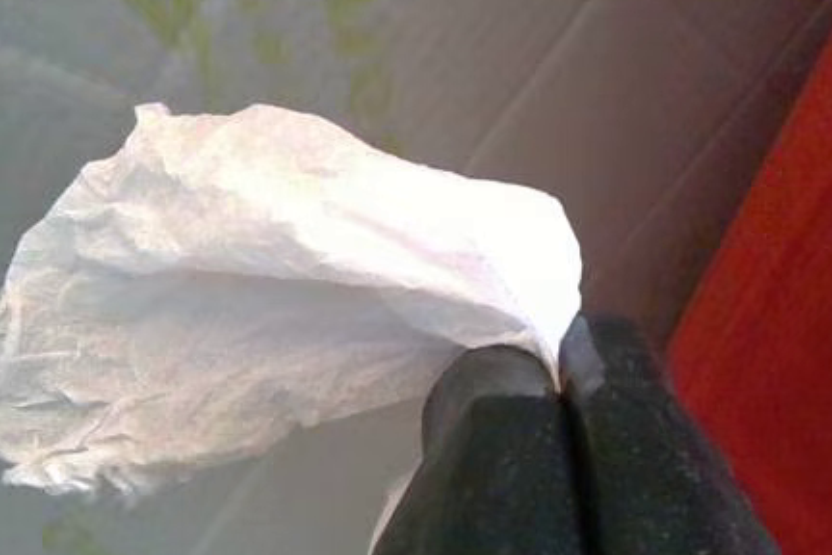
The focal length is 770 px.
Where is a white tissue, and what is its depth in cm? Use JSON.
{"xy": [247, 278], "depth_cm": 9.5}
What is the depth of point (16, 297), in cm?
9.8
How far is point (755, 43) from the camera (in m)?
0.281
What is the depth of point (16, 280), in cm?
9.7
